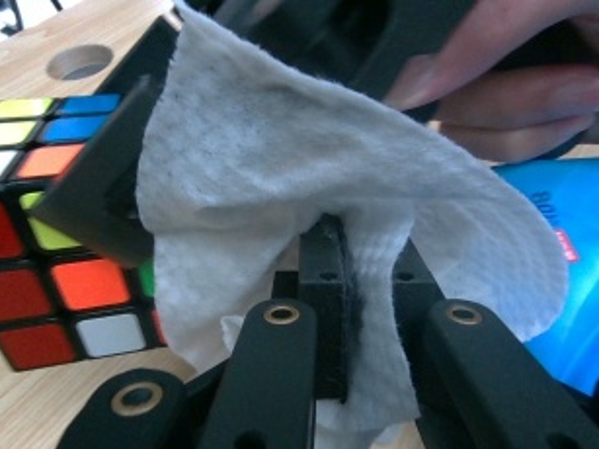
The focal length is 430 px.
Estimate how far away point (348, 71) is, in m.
0.067
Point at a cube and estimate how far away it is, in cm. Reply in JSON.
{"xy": [12, 243], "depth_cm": 9.1}
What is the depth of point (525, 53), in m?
0.110
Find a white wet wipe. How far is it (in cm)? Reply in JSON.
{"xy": [285, 176], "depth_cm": 7.4}
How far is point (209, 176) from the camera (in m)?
0.071
